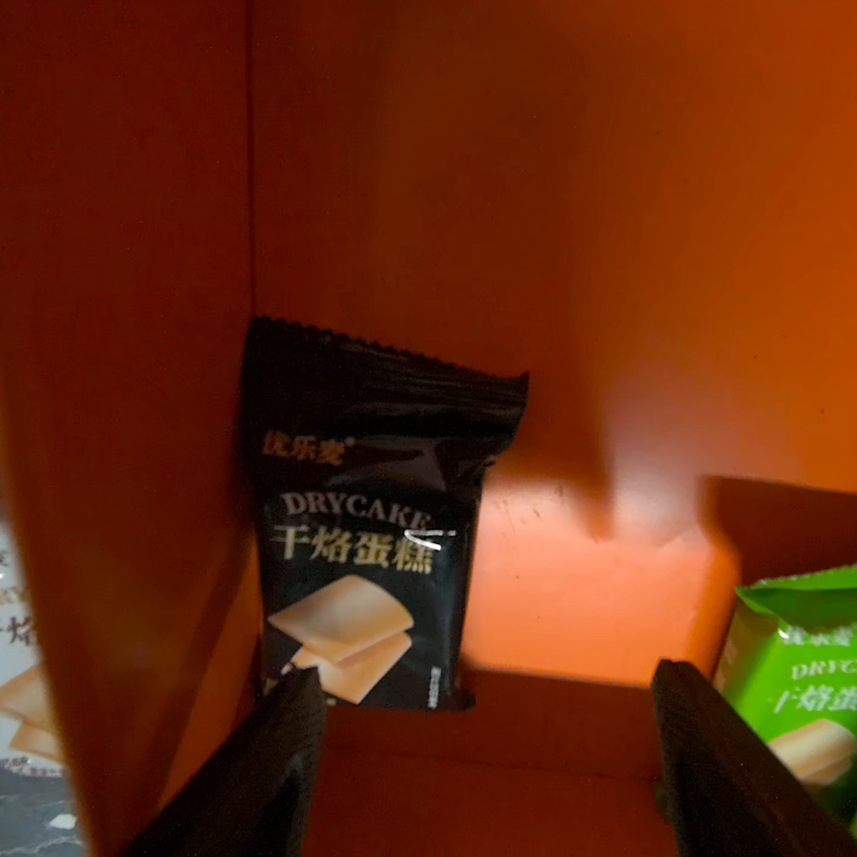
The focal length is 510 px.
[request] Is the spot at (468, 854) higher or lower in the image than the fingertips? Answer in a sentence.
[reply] The spot at (468, 854) is lower in the image.
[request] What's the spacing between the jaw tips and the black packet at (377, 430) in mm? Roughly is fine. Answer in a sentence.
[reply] It measures 51 mm.
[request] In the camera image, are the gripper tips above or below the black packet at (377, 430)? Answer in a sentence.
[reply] The gripper tips appear below the black packet at (377, 430) in the camera image.
